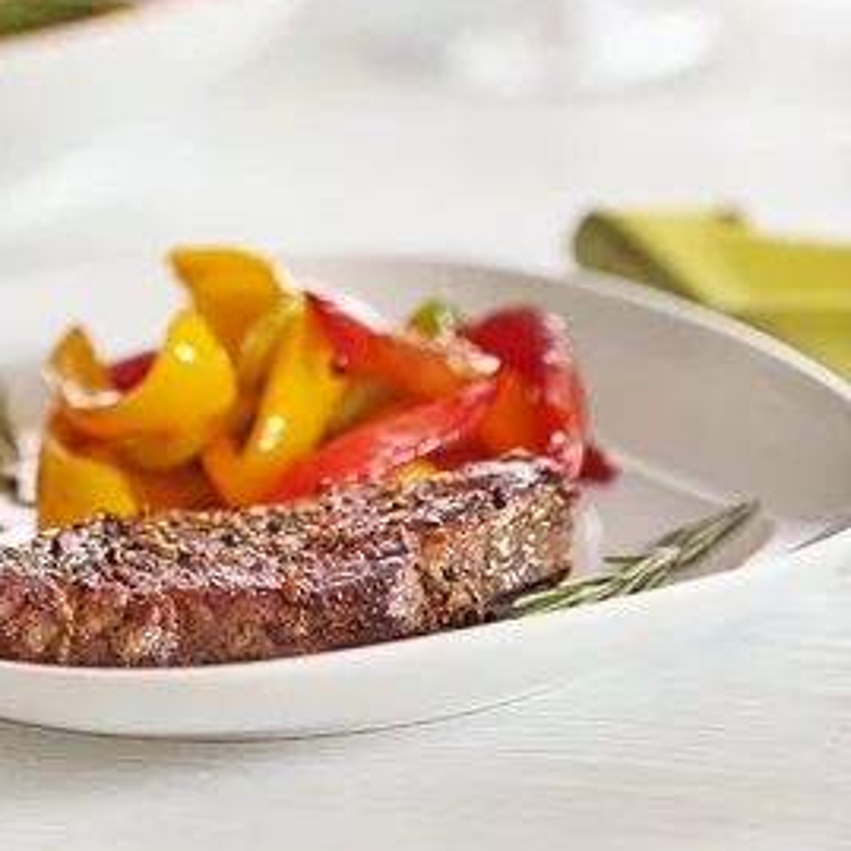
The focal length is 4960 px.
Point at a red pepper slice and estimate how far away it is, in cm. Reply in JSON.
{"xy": [390, 441], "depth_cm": 99.9}
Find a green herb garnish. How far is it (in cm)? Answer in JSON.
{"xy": [640, 564], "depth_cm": 95.7}
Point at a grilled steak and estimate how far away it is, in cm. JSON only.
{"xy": [267, 571], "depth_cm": 92.3}
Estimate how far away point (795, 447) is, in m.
1.009
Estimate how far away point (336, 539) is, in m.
0.937
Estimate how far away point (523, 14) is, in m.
1.407
